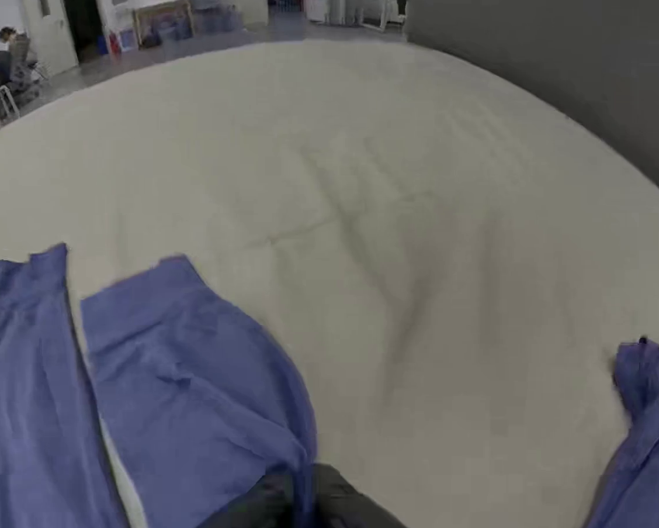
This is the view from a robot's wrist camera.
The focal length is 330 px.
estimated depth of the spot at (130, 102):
51.7 cm
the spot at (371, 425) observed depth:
16.0 cm
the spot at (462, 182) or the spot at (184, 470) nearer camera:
the spot at (184, 470)
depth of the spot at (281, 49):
80.1 cm
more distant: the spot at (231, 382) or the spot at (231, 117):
the spot at (231, 117)
